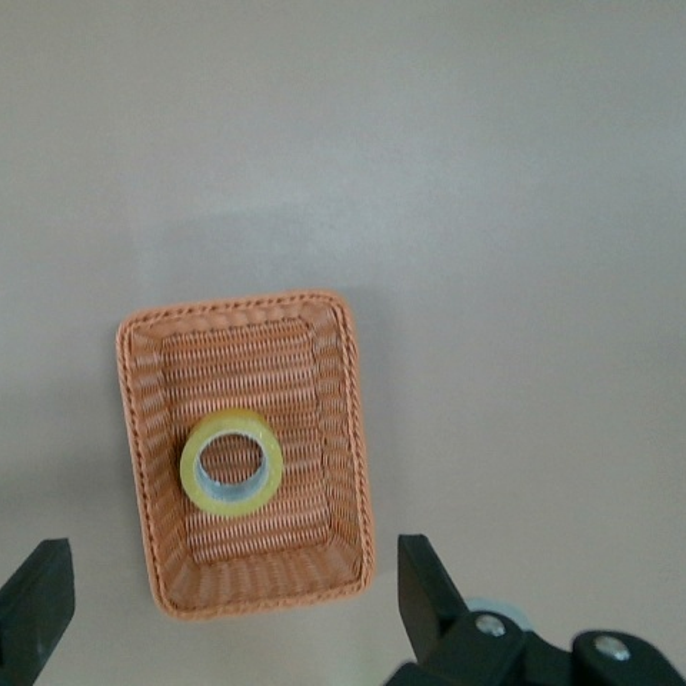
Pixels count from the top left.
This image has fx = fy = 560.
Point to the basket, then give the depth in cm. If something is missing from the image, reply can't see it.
(147, 472), 58.5 cm

